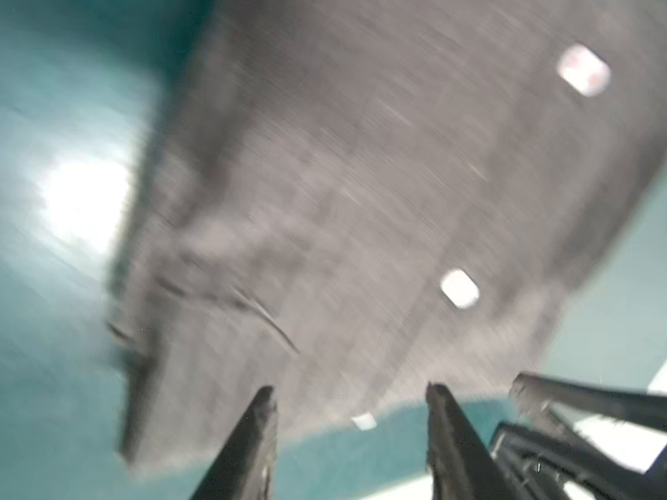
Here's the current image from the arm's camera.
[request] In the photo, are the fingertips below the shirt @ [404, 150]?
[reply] Yes.
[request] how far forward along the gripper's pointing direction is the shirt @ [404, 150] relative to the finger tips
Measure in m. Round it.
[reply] The shirt @ [404, 150]: 0.08 m.
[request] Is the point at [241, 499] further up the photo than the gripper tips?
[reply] No.
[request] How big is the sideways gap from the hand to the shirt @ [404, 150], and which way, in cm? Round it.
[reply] About 2 cm to the right.
